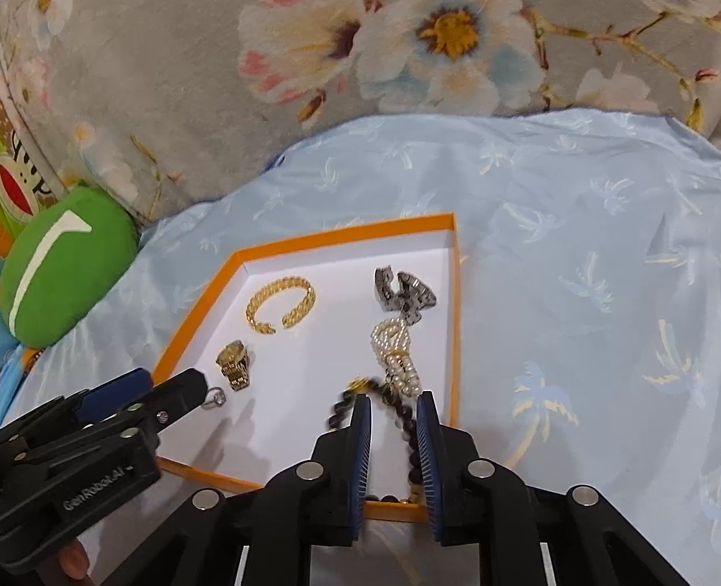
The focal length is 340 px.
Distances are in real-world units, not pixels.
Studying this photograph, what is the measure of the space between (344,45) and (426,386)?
375 millimetres

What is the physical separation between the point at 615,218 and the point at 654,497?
21.2cm

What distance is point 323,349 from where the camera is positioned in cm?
22.1

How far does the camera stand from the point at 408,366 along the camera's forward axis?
176mm

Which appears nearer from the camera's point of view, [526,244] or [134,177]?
[526,244]

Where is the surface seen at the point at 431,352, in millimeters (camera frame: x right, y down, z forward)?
(40, 34, 192)

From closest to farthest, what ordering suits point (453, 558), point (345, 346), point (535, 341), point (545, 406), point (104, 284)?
point (453, 558) < point (545, 406) < point (535, 341) < point (345, 346) < point (104, 284)

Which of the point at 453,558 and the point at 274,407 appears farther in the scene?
the point at 274,407

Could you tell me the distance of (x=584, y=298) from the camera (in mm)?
185

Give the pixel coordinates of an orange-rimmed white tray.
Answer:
(454,303)

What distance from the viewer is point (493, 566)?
0.044 m

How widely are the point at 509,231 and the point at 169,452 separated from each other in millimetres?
300

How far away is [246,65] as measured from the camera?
13.64 inches

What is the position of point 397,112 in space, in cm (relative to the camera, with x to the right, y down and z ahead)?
(4.2, -23.1, 39.0)

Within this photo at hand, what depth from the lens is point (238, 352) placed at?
0.724 ft

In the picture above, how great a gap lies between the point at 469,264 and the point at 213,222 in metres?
0.350

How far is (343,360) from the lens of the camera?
0.686ft

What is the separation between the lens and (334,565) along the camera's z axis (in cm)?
11.4

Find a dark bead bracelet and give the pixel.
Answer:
(390, 397)
